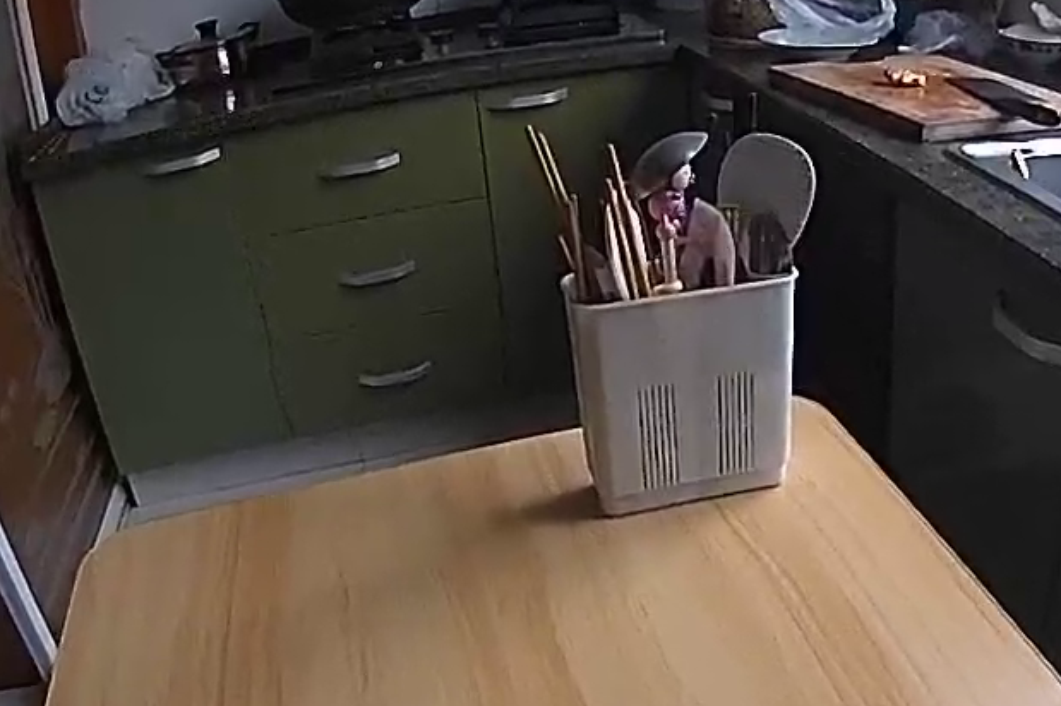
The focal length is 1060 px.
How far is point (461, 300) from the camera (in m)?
2.049
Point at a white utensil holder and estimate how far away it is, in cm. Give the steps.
Position in the image: (691, 372)
Endpoints: (578, 395), (789, 391)
Span in the image = √((789 - 578)² + (395 - 391)²) = 211 px
Real span ≈ 14.2 cm
Depth = focal length · real span / span in the image = 1060 · 14.2 / 211 = 71.3 cm
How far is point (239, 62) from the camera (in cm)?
202.4
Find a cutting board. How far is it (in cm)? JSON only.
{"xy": [938, 110], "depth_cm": 124.8}
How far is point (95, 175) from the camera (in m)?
1.693
